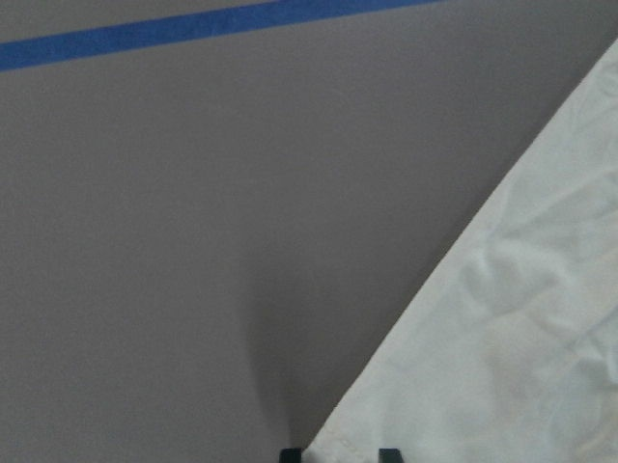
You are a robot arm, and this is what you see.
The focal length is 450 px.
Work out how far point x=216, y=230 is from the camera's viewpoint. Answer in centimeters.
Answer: Its depth is about 16 centimeters.
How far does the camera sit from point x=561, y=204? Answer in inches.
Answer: About 7 inches from the camera.
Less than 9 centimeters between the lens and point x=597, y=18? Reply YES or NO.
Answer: NO
